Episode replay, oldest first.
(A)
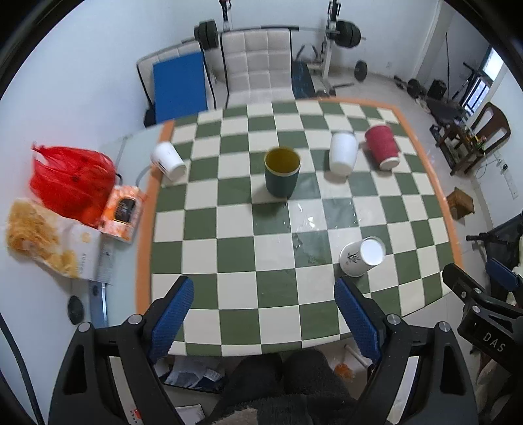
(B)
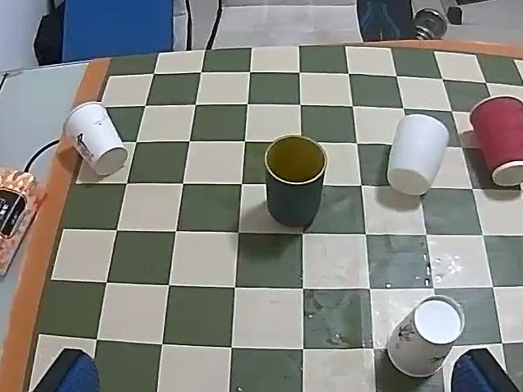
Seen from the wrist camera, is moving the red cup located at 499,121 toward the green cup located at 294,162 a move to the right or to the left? left
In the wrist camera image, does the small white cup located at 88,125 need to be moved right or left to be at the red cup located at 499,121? right
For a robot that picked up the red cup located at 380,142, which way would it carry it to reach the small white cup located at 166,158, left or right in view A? left
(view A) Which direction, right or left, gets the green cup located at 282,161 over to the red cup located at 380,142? right
